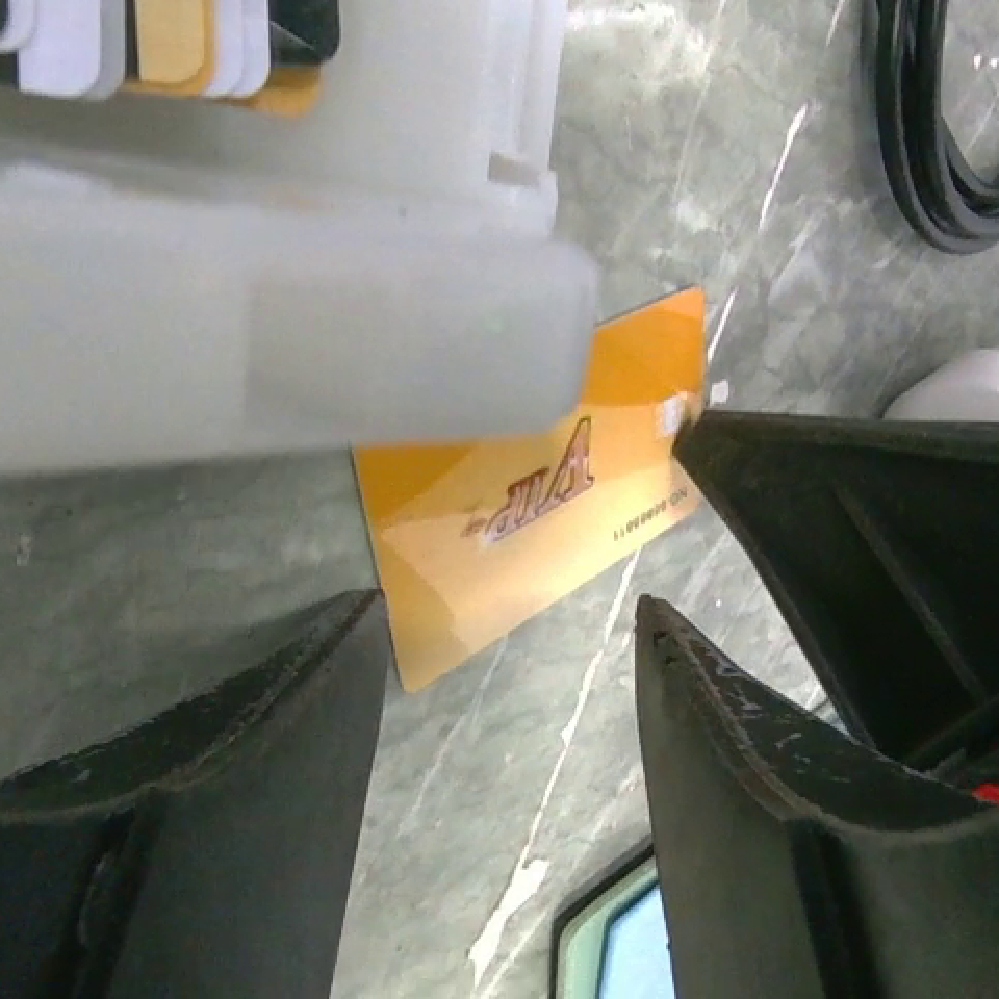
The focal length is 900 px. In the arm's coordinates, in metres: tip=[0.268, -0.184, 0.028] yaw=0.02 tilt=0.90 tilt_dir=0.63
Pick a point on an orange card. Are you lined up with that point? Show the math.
Orange card: at (506, 515)
Spot straight below the gripper: (443, 576)
Gap right in the picture ~ 0.014 m
Gap up in the picture ~ 0.009 m
Picture right, in the arm's axes = (cos(yaw), sin(yaw)) = (cos(0.02), sin(0.02)) = (1.000, 0.020)
Picture up, in the arm's axes = (-sin(yaw), cos(yaw)) = (-0.020, 1.000)
Move = gap right * picture right + gap up * picture up = 0.014 * (1.000, 0.020) + 0.009 * (-0.020, 1.000) = (0.014, 0.009) m
Target = tip + move = (0.268, -0.184) + (0.014, 0.009) = (0.282, -0.175) m
Distance to move = sqrt(0.014**2 + 0.009**2) = 0.017 m
Lined up (within 0.02 m)? 0.017 < 0.02, so yes
